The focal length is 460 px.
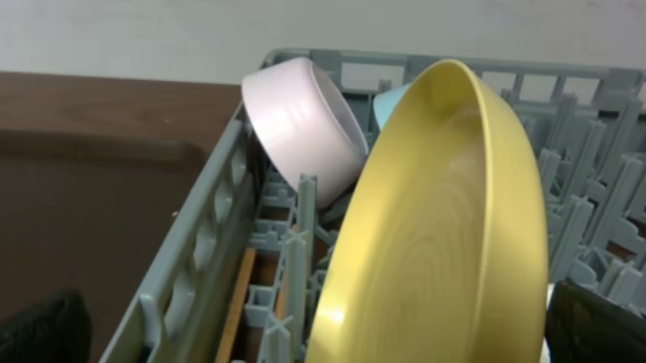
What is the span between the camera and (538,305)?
0.10m

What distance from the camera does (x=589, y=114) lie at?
1.488ft

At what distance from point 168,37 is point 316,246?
387mm

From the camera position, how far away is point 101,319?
29.6cm

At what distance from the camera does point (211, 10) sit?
565 mm

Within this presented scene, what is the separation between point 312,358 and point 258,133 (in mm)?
144

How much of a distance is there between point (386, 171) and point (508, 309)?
0.477 feet

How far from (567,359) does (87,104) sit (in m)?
0.59

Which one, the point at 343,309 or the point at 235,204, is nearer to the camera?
the point at 343,309

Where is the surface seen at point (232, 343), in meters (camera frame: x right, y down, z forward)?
(-0.051, 0.092, 0.266)

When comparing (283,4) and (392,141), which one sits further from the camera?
(283,4)

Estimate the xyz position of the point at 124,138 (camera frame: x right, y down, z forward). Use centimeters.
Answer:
(-20.2, -4.4, 46.1)

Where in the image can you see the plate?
(441, 256)

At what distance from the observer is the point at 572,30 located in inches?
22.06

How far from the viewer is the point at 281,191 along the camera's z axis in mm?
388

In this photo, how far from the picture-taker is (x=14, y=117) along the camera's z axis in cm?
51.5

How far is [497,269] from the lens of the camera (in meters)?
0.10

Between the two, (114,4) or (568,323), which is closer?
(568,323)
